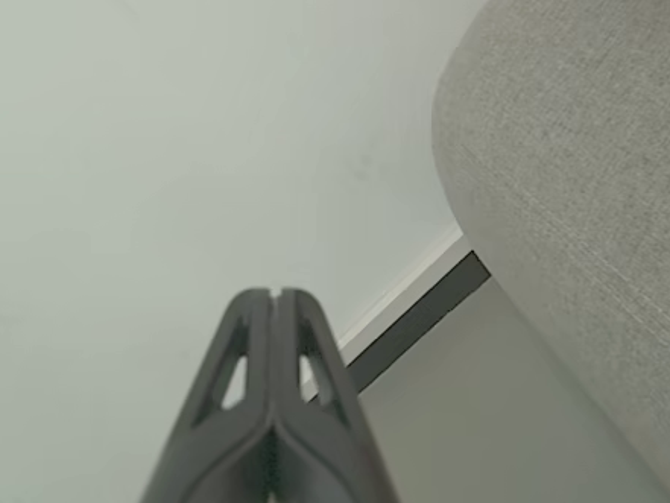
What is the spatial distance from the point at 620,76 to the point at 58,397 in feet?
2.175

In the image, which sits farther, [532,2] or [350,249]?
[350,249]

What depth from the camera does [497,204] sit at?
1.209ft

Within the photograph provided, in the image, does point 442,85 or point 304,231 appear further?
point 304,231

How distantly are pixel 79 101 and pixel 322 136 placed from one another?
0.224 m

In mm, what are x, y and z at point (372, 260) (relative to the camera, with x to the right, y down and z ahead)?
(38, 8, 782)

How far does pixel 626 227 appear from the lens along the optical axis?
27.6 cm

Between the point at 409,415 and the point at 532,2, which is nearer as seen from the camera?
the point at 532,2

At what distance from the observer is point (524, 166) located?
345mm

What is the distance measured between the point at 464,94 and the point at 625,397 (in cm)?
19.5

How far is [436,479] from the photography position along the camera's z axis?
2.360 feet

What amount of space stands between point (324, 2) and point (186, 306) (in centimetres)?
32.7

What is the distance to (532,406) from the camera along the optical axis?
27.08 inches

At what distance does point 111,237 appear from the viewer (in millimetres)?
703

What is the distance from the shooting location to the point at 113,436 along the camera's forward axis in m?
0.809

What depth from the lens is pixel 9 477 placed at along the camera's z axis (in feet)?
2.639

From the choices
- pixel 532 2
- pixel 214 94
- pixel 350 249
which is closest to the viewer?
pixel 532 2

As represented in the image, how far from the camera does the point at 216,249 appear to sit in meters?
0.735

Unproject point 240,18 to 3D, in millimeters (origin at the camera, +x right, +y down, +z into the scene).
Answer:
(-83, -203, 638)

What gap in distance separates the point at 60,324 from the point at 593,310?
1.905 feet

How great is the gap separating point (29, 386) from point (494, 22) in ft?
1.960

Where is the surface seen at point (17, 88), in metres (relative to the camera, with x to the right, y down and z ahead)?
(-0.275, -0.142, 0.621)

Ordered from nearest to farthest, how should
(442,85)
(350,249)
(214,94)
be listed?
(442,85), (214,94), (350,249)
